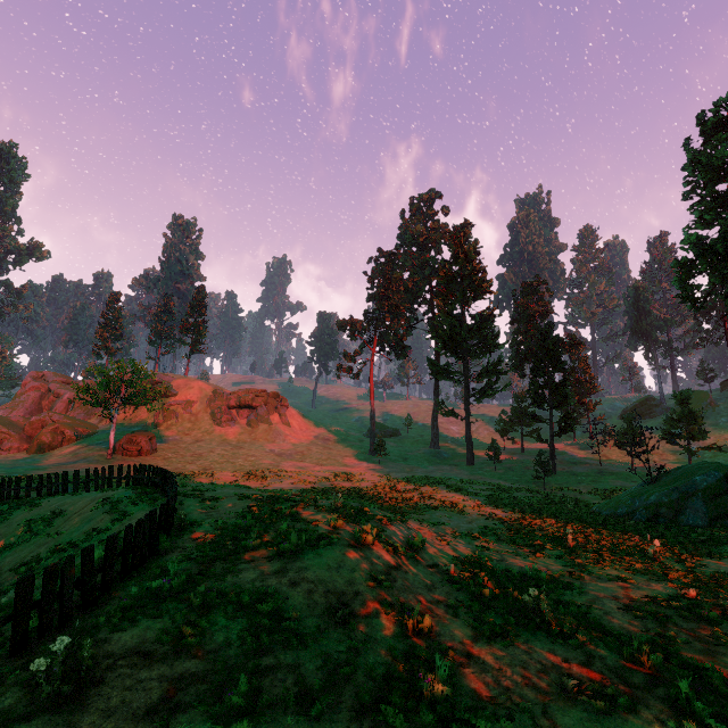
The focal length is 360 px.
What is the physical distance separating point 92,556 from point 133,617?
1838 mm

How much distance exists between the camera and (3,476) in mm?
27438

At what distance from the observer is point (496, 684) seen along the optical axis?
6285 millimetres

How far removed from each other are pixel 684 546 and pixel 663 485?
694 cm

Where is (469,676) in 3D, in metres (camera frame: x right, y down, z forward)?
(1.87, 5.56, 6.48)

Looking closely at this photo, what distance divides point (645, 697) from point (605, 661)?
40.6 inches

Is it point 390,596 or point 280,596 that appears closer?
point 280,596

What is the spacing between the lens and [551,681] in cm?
639

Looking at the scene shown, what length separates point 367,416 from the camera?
78375 mm

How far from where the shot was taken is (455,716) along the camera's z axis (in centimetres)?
541

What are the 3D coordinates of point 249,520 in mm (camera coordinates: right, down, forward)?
(-3894, 5327, 12398)

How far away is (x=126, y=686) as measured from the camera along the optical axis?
5258mm

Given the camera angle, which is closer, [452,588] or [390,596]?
[390,596]

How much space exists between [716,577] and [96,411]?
6611 centimetres

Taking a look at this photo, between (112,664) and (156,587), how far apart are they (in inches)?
85.2

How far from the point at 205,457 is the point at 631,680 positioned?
1593 inches

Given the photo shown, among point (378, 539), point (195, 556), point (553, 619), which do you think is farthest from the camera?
point (378, 539)

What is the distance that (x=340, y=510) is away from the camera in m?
13.6

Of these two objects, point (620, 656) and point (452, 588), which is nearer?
point (620, 656)

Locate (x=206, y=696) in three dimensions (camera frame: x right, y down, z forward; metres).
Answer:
(-2.26, 4.78, 5.23)

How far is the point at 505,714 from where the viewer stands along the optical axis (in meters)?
5.60

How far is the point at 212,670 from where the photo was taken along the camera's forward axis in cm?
568

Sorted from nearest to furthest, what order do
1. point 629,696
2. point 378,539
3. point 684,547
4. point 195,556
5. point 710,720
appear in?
point 710,720
point 629,696
point 195,556
point 378,539
point 684,547
